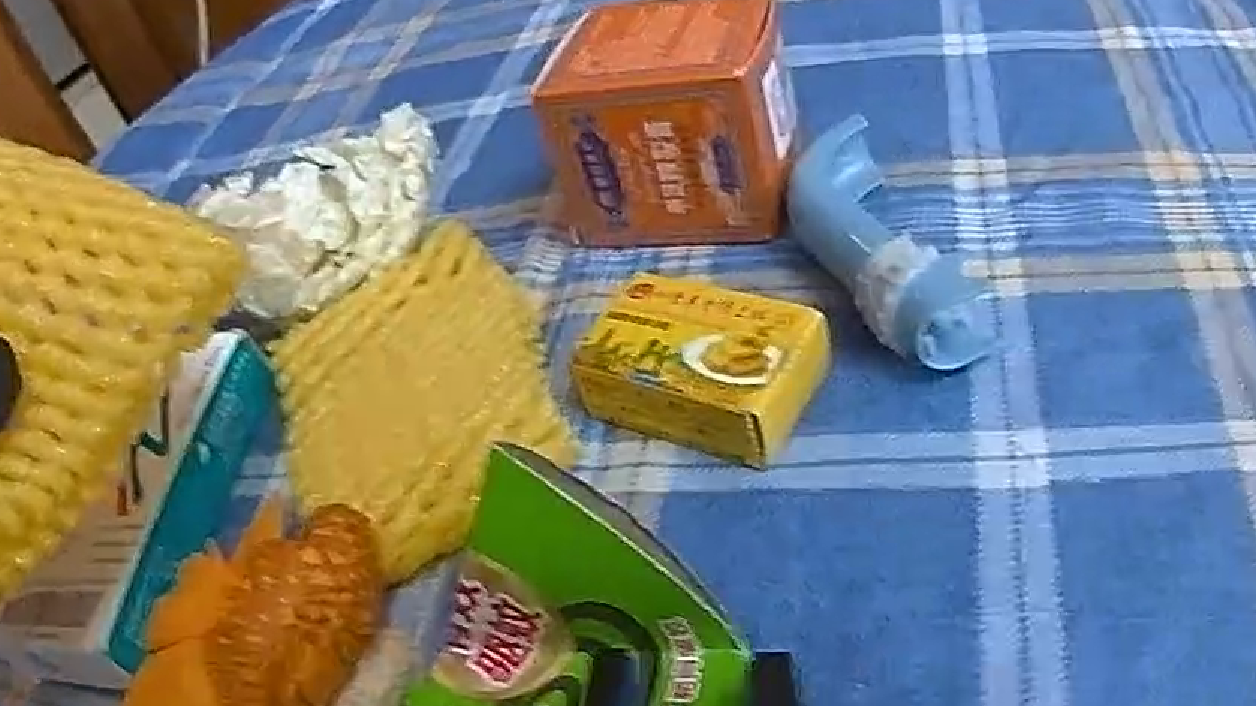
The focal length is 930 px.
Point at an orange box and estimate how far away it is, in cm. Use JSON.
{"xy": [665, 106], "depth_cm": 18.2}
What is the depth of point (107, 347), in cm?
12.6
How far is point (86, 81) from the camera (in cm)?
89.7
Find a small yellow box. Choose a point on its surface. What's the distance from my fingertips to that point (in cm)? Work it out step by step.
Where the fingertips would meet: at (707, 694), depth ≈ 12.9 cm
Small yellow box: at (716, 370), depth ≈ 16.0 cm
Ahead = object depth - fingertip depth = 16.0 - 12.9 = 3.1 cm
Right of the fingertips ≈ 0.2 cm
Down from the fingertips ≈ -4.8 cm
Distance = √(ahead² + right² + down²) = √(3.1² + 0.2² + (-4.8)²) = 5.7 cm
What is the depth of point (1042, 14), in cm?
24.8
